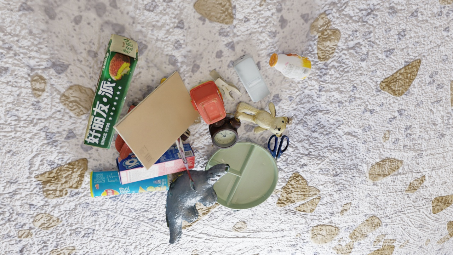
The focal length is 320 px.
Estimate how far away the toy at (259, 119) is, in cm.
91.6
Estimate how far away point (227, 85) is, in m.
0.828
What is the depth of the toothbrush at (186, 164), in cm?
87.4
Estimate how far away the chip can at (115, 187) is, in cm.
92.2
